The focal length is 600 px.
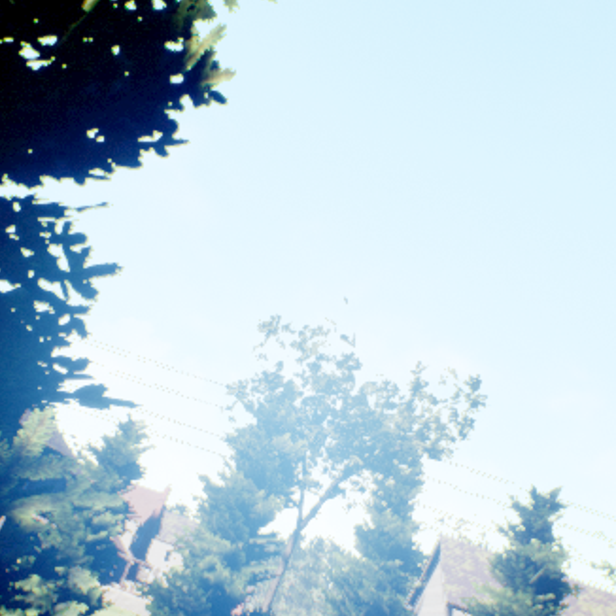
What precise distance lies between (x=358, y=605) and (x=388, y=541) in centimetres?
259

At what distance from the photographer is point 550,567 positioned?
68.4 ft

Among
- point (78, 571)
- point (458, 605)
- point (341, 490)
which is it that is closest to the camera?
point (78, 571)

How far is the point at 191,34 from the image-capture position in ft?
12.0

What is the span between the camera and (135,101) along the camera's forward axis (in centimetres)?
382

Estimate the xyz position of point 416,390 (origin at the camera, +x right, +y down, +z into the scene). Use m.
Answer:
(7.24, 5.71, 39.86)

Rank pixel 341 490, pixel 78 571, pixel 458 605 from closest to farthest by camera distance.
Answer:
pixel 78 571 → pixel 458 605 → pixel 341 490

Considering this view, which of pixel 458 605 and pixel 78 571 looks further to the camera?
pixel 458 605

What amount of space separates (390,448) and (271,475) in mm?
21655

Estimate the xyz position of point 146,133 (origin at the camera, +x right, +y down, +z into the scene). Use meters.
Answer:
(-1.00, -1.04, 3.98)

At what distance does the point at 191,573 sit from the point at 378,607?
267 inches

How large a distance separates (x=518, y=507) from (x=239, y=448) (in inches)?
436

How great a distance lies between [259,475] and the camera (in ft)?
73.9

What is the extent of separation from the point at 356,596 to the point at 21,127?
20.4m

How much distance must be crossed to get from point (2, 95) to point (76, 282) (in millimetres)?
1098

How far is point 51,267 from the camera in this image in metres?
3.44

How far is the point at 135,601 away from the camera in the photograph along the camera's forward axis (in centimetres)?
3509

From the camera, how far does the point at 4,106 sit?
12.4 ft

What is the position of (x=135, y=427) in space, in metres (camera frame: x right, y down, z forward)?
(-7.02, 5.00, 24.16)

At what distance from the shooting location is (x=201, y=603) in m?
19.8

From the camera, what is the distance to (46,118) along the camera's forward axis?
3.92 metres
